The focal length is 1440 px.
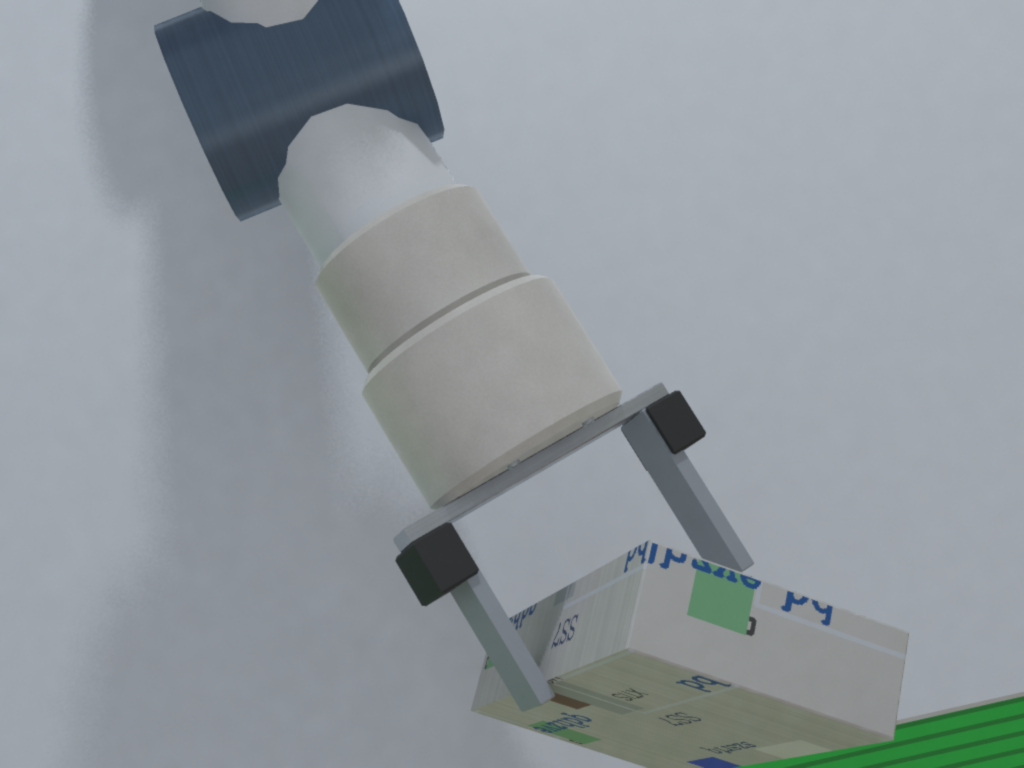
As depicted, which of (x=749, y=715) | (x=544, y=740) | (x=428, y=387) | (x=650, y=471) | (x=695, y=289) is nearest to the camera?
(x=749, y=715)

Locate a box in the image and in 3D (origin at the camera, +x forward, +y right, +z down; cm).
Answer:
(701, 666), at (44.0, 5.8, 8.6)

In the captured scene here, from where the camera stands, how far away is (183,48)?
0.521 m

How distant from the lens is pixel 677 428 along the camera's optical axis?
545mm

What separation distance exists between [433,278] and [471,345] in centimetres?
2.9

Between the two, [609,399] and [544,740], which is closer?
[609,399]

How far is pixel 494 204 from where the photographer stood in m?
0.708

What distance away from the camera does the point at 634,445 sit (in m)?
0.563

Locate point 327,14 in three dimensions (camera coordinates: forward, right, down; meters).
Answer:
(0.522, -0.067, -0.134)

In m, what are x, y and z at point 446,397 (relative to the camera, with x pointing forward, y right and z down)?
(0.503, -0.023, 0.005)

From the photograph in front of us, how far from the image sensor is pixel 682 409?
548mm

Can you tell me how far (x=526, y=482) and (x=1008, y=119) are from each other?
0.300 meters

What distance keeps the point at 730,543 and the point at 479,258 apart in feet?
0.465

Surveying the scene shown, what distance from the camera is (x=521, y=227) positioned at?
0.706 metres

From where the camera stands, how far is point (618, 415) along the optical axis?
545 millimetres

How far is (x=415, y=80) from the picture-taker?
20.86 inches

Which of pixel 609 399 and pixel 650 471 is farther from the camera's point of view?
pixel 650 471

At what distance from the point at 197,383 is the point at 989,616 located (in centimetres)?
38.6
